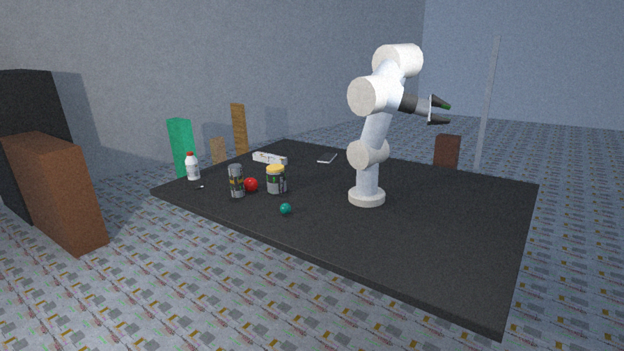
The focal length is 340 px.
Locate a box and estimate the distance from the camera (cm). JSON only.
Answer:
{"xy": [269, 158], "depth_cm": 168.7}

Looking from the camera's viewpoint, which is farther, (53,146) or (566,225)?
(566,225)

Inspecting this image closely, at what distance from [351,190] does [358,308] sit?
645 mm

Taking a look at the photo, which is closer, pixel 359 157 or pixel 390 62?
pixel 390 62

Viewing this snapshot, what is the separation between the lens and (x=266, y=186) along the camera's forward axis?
1.445 metres

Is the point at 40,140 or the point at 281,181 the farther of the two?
the point at 40,140

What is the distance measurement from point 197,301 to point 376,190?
42.14 inches

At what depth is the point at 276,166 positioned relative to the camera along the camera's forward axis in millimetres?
1357

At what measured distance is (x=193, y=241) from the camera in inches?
85.39

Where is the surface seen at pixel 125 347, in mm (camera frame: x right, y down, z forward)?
(-795, 730, 1429)

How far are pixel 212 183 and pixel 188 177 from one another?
0.437 ft

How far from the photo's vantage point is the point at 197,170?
5.030ft

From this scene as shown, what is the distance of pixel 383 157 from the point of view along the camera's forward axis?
1.205 meters

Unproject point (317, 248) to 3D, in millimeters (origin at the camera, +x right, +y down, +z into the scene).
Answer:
(16, 218, 1008)

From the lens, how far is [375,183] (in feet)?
4.042

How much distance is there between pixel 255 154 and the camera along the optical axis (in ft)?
5.709

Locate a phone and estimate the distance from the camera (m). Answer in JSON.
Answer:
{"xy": [327, 157], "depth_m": 1.736}

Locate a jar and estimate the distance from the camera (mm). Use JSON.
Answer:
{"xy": [276, 179], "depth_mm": 1331}

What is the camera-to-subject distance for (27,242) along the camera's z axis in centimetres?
222.6

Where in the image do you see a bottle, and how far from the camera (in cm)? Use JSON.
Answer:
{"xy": [192, 166], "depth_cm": 151.2}

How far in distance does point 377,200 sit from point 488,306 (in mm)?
525
